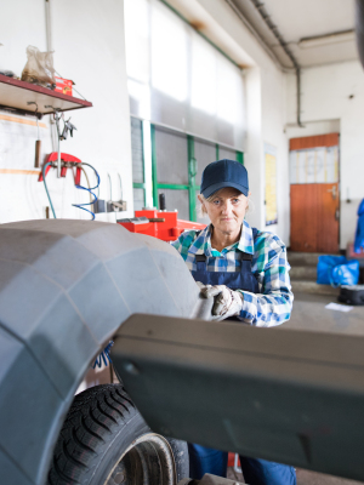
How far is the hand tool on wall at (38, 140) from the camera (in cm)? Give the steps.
Opposite edges: (31, 101), (39, 167)
True span: about 36.0 cm
Apparent span = sqrt((39 - 31)^2 + (167 - 101)^2) = 66 px
Focal length: about 380 px
Depth = focal length * true span / apparent span = 380 * 36.0 / 66 = 207.3 cm
